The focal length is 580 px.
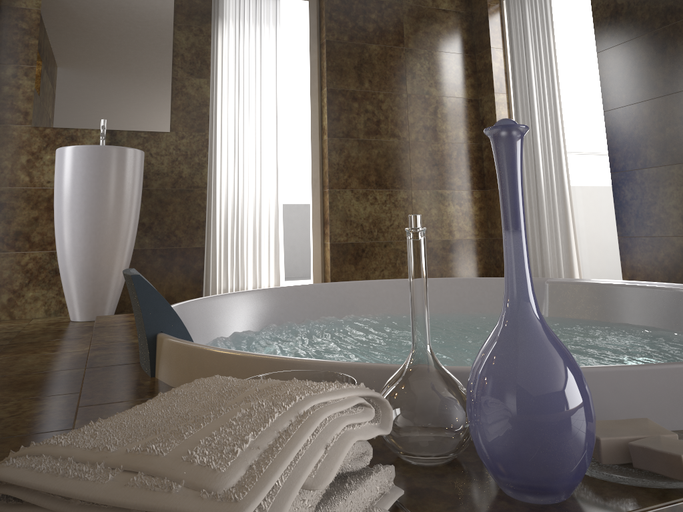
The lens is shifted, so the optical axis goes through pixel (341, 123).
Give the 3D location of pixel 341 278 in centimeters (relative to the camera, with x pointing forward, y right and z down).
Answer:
(384, 0, 103)

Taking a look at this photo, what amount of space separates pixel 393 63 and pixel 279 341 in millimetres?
2803

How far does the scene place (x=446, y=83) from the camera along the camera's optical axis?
4436 mm

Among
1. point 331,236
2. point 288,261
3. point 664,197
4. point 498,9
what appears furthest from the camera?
point 288,261

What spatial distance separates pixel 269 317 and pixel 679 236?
6.85ft

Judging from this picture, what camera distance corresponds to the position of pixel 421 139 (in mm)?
4262

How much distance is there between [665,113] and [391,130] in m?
1.78

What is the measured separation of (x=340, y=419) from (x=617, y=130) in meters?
3.15

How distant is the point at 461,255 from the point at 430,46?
62.3 inches

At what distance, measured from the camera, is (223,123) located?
373 centimetres

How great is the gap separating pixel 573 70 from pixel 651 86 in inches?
50.0

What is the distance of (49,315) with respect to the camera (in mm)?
3187

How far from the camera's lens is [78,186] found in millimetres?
2977

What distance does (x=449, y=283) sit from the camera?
2.49 metres

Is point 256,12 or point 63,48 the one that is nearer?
point 63,48

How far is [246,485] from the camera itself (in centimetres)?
41

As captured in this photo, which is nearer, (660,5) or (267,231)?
(660,5)

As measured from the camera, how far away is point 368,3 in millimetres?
4313

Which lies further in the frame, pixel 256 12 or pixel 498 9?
pixel 498 9

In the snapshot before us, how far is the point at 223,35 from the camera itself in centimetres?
385

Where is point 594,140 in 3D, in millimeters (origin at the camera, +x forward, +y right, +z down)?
(4187, 1838, 122)

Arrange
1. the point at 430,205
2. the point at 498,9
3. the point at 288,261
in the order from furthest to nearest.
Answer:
the point at 288,261 > the point at 498,9 > the point at 430,205

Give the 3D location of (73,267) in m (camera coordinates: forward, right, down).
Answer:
(2.95, -1.37, 0.73)
